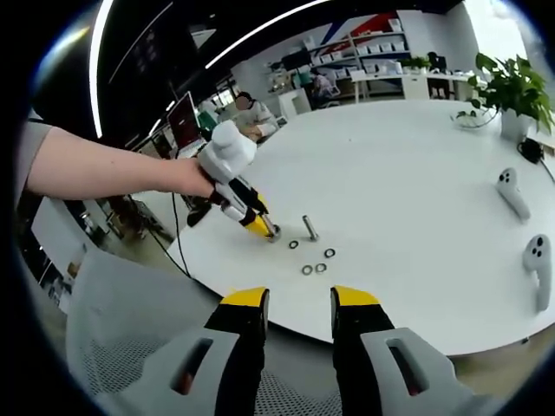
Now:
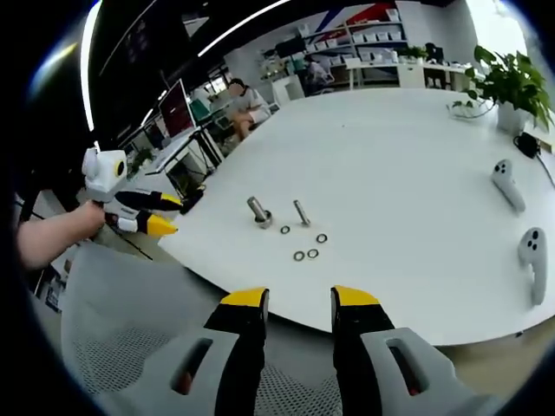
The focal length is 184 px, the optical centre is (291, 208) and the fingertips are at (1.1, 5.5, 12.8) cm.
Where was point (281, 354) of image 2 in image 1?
[285, 366]
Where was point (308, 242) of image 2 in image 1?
[316, 256]
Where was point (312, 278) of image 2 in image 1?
[319, 292]
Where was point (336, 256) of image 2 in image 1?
[343, 270]
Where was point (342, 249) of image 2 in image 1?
[350, 262]
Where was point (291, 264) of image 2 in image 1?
[299, 278]
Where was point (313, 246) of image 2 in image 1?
[321, 260]
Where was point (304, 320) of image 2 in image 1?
[308, 331]
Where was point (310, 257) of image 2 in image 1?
[318, 271]
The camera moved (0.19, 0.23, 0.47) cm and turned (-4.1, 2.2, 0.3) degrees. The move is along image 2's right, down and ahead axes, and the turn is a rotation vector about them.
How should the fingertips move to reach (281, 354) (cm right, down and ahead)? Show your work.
Match in image 1: (285, 366)
Lens distortion: too large to triangulate
Estimated depth ≈ 18.9 cm
Right of the camera ≈ -1.4 cm
Down from the camera ≈ 19.7 cm
Offset = (right, down, depth) − fingertips = (-1.4, 19.7, 18.9) − (1.1, 5.5, 12.8) = (-2.5, 14.2, 6.1) cm
Would closing now pinch that exact spot? no
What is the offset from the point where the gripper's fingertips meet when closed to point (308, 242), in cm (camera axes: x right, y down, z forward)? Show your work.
Match in image 1: (316, 256)
Lens distortion: small
With the camera's turn undone = (316, 256) rotated by (4.1, -2.2, -0.3) degrees = (309, 242)
Shift in x = 309 − 308 = 1 px, too small to triangulate
Estimated depth ≈ 30.8 cm
Right of the camera = (x − centre x) × depth / focal length = (308 − 291) × 30.8 / 184 = 2.8 cm
Down from the camera = (y − centre y) × depth / focal length = (242 − 208) × 30.8 / 184 = 5.7 cm
Offset = (right, down, depth) − fingertips = (2.8, 5.7, 30.8) − (1.1, 5.5, 12.8) = (1.7, 0.2, 18.0) cm
Would closing now pinch that exact spot? no
